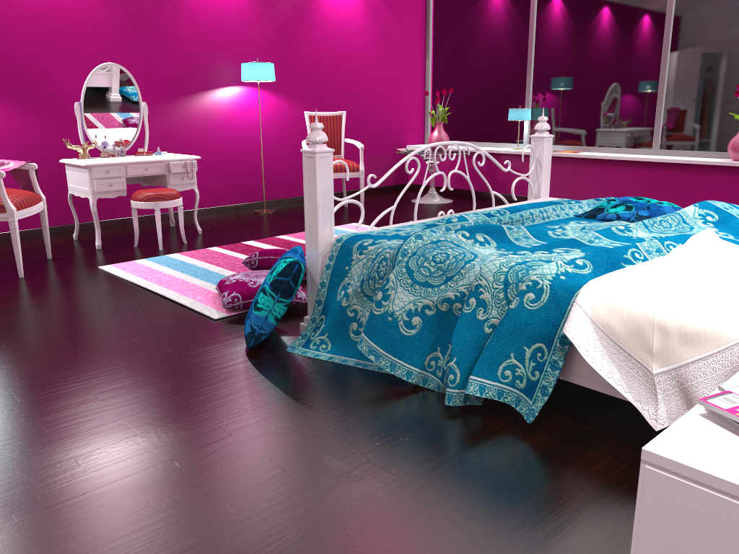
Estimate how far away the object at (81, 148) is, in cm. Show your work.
Edge pixels: (62, 140), (95, 144)
Real size ≈ 23.7 cm
Apparent size = √((95 - 62)² + (144 - 140)²) = 33 px
Focal length ≈ 640 px
Distance = focal length × real size / apparent size = 640 × 23.7 / 33 = 459.6 cm
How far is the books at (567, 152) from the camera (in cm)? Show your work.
Edge pixels: (552, 152), (582, 152)
Real size ≈ 28.2 cm
Apparent size = 582 - 552 = 30 px
Distance = focal length × real size / apparent size = 640 × 28.2 / 30 = 601.6 cm
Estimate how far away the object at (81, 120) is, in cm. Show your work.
Edge pixels: (76, 102), (84, 144)
Real size ≈ 31.1 cm
Apparent size = √((84 - 76)² + (144 - 102)²) = 43 px
Distance = focal length × real size / apparent size = 640 × 31.1 / 43 = 462.9 cm
